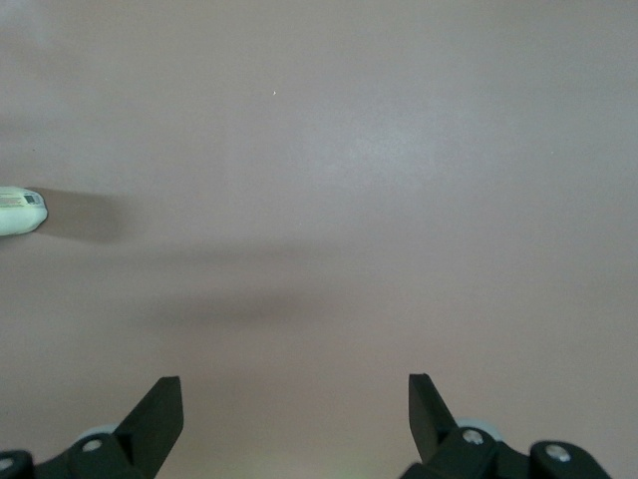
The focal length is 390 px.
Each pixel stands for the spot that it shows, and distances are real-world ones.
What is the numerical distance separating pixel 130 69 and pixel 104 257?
0.31 metres

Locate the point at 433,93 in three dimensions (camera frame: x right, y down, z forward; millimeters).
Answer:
(176, -233, 606)

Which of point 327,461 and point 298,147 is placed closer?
point 298,147

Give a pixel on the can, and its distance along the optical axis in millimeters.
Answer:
[20, 212], 565 millimeters

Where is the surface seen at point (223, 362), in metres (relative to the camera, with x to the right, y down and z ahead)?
(-0.169, 0.210, 0.664)

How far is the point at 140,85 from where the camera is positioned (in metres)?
0.60

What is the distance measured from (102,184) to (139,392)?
0.36 m

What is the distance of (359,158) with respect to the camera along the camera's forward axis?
61.9cm

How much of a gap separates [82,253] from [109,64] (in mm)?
308

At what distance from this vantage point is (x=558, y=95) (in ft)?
1.99

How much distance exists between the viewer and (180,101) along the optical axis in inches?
23.84

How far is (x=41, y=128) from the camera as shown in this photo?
24.00 inches

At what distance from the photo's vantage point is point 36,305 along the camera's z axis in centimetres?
64.9

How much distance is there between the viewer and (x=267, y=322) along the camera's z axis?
0.66m

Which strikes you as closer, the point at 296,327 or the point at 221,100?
the point at 221,100

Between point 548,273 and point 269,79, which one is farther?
point 548,273

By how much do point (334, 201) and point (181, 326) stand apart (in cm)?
33.5

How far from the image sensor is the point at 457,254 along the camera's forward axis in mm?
640
